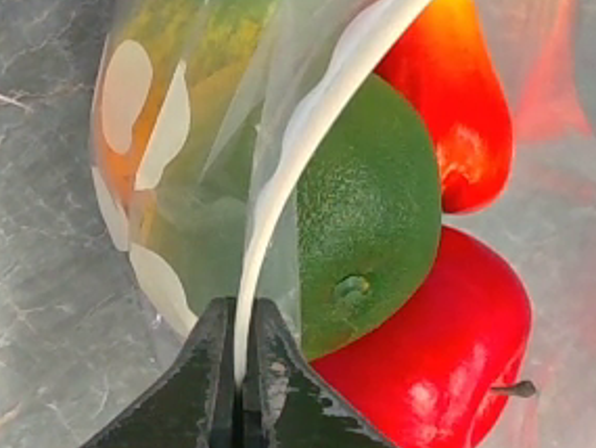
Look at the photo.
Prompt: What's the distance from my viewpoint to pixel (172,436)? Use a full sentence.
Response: The distance between the camera and pixel (172,436) comes out to 8.6 cm.

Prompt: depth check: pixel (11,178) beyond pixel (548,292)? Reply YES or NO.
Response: NO.

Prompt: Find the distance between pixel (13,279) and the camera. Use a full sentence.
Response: The camera is separated from pixel (13,279) by 30.5 cm.

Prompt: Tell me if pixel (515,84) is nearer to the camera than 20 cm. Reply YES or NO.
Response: NO.

